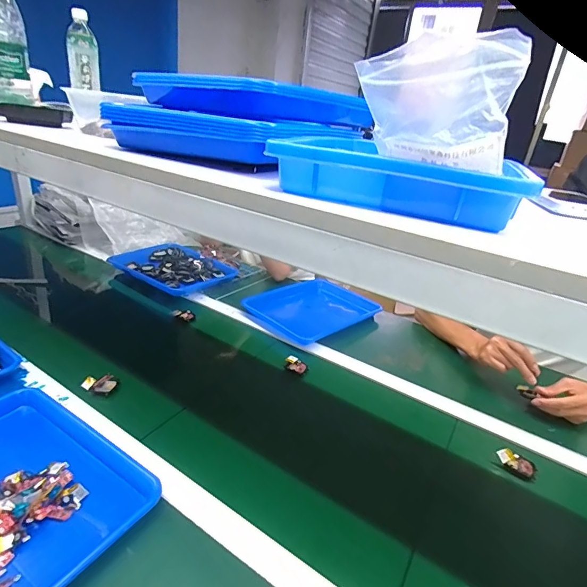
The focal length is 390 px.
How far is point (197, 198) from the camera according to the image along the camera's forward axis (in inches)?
14.82

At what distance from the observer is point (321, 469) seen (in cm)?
67.0

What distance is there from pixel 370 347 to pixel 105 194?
26.23 inches

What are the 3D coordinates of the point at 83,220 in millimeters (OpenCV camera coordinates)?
(-670, -232, 1253)

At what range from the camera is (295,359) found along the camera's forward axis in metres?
0.81

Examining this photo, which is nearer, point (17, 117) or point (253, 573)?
point (253, 573)

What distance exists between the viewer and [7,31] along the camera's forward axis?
2.095 feet

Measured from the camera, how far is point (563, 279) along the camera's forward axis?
0.793 feet

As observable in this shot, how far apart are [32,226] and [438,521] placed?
4.853ft

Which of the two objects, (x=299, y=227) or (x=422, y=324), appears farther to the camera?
(x=422, y=324)

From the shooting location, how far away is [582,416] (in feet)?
2.32

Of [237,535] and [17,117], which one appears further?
[17,117]

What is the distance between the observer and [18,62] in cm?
64.7

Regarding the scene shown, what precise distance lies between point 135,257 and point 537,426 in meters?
1.09

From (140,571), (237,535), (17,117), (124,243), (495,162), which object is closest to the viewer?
(495,162)

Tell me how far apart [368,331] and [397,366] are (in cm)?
13.3

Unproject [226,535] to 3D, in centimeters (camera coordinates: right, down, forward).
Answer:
(-8.2, 29.8, 48.2)

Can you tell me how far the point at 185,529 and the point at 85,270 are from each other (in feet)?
3.40

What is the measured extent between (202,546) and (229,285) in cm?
73.2

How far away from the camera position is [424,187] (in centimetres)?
31.0

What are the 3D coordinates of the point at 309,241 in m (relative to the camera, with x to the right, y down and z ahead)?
(0.013, -0.044, 0.330)

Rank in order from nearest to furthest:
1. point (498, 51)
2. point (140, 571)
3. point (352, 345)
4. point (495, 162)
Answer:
1. point (498, 51)
2. point (495, 162)
3. point (140, 571)
4. point (352, 345)

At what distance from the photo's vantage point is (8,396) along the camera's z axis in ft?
2.00
